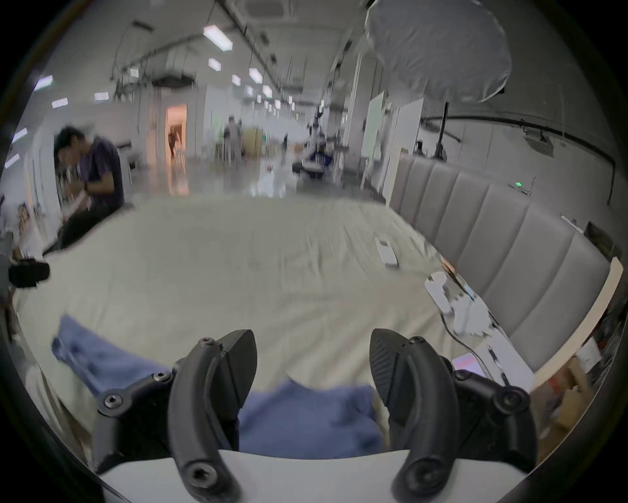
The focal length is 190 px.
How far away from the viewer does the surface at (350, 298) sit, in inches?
16.3 inches

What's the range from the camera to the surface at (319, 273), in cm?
47.6 centimeters

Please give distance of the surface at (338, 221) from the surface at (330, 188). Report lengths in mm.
2915 millimeters

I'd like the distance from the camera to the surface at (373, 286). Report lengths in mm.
453 millimeters

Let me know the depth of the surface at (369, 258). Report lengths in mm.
559 millimeters

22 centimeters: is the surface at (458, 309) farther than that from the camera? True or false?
true

